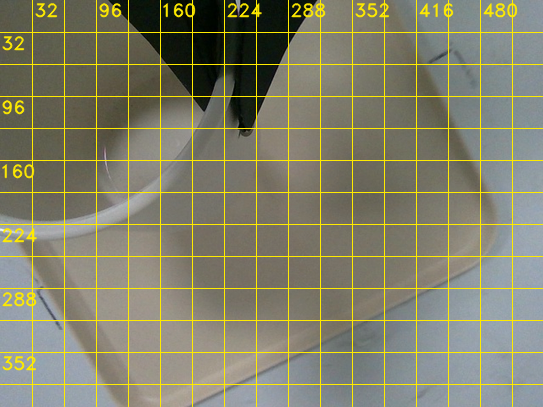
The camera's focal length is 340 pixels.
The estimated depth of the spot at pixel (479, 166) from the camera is 22.5 cm.
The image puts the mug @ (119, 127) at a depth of 16.9 cm.
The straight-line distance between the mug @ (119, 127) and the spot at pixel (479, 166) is 22.4 cm.
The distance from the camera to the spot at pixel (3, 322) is 24.5 cm.
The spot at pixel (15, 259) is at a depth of 24.0 cm.
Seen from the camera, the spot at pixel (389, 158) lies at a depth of 22.8 cm.
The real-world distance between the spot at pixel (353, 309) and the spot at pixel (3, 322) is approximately 25.4 cm.
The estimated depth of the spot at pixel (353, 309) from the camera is 23.9 cm.
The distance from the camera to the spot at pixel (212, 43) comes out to 7.6 cm.
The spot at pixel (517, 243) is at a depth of 22.9 cm.
